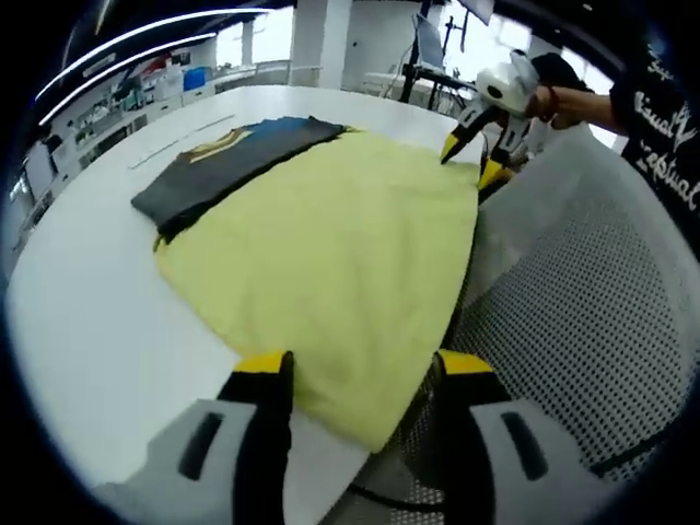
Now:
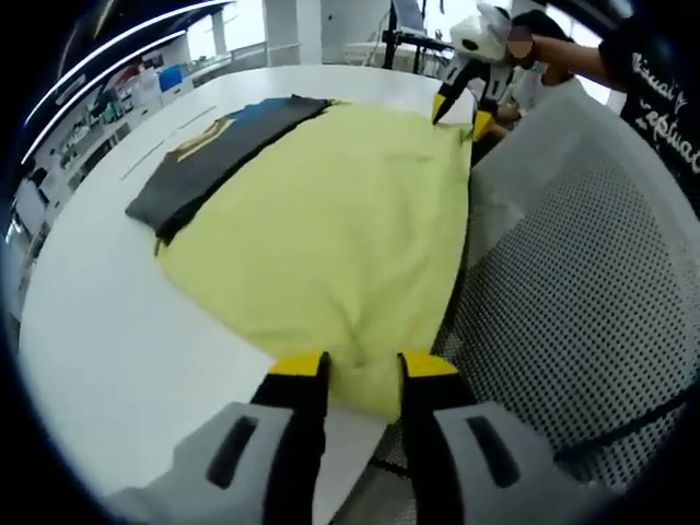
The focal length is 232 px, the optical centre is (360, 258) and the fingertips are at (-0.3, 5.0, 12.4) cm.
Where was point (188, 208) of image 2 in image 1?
[194, 210]
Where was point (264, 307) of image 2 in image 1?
[257, 321]
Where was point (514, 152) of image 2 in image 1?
[518, 193]
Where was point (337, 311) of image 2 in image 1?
[331, 335]
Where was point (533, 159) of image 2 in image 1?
[536, 200]
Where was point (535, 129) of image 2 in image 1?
[541, 172]
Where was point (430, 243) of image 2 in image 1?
[429, 277]
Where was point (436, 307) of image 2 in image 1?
[430, 344]
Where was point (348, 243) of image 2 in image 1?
[349, 269]
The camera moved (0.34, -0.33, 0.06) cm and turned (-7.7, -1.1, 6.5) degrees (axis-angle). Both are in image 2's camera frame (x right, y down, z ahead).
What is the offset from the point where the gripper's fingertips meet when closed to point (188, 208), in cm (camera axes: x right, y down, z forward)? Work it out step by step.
Match in image 1: (194, 210)
Lens distortion: too large to triangulate
Depth ≈ 18.5 cm
Right of the camera ≈ -17.5 cm
Down from the camera ≈ -5.2 cm
Offset = (right, down, depth) - fingertips = (-17.5, -5.2, 18.5) - (-0.3, 5.0, 12.4) = (-17.2, -10.2, 6.1) cm
Between the fingers? no
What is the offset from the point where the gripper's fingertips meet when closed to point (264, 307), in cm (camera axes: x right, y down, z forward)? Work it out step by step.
Match in image 1: (257, 321)
Lens distortion: small
Corrected for the turn = (257, 321) rotated by (7.7, 1.1, -6.5) degrees = (271, 299)
Parallax in y = 299 - 307 = -8 px, too small to triangulate
Depth ≈ 14.3 cm
Right of the camera ≈ -6.4 cm
Down from the camera ≈ 3.3 cm
Offset = (right, down, depth) - fingertips = (-6.4, 3.3, 14.3) - (-0.3, 5.0, 12.4) = (-6.1, -1.7, 1.9) cm
Between the fingers? no
